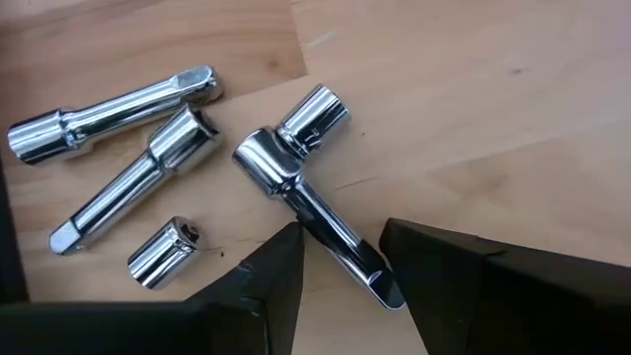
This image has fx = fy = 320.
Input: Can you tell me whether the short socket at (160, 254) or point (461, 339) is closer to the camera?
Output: point (461, 339)
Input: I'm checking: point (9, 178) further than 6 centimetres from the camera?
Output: Yep.
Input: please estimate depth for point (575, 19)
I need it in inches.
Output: 4.0
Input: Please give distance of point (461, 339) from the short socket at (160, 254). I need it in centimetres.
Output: 8.9
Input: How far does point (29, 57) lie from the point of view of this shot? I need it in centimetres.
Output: 12.0
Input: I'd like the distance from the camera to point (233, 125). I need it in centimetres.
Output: 11.1
